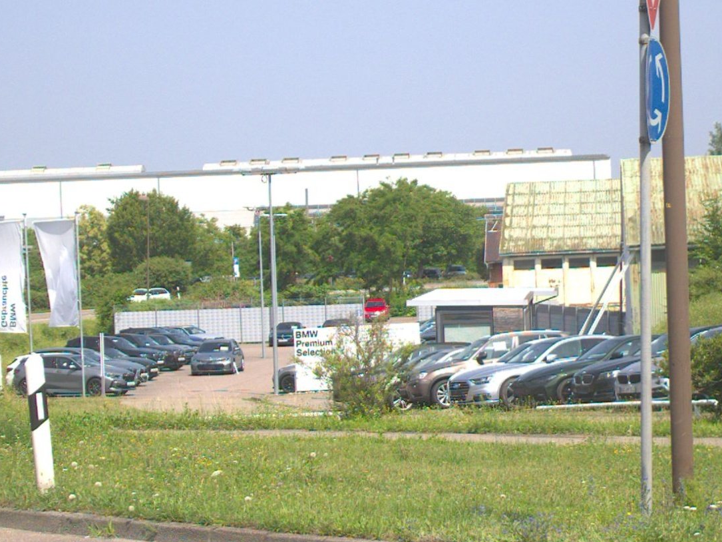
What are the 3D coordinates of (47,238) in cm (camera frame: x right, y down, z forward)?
(-1013, -103, 7378)

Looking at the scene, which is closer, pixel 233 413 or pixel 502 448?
pixel 502 448

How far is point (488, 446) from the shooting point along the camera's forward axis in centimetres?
2440

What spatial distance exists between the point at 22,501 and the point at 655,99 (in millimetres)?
5497

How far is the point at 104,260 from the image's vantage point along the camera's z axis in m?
73.9

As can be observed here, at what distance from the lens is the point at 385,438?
2524 centimetres

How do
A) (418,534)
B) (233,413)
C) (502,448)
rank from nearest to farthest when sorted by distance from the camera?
(418,534) < (502,448) < (233,413)

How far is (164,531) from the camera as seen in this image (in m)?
13.9

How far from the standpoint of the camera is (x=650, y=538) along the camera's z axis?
40.6ft

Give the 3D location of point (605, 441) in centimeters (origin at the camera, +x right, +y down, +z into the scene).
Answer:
(256, 177, 2382)

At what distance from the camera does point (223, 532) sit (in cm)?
1365

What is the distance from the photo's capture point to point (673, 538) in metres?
11.9

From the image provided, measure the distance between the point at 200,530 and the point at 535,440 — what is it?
13216 mm

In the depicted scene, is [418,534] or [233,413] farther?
[233,413]

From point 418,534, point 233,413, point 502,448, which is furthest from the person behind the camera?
point 233,413

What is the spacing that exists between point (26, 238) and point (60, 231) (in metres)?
1.15

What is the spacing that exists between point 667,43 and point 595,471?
29.6 feet

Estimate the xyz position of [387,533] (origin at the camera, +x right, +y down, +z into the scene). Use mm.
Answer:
(150, 1469, 12823)

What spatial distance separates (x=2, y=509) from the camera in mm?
15599

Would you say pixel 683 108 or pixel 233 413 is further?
pixel 233 413

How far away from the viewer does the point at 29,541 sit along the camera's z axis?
14.2 m

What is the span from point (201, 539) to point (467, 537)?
6.50 feet

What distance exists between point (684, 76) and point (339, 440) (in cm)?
1267
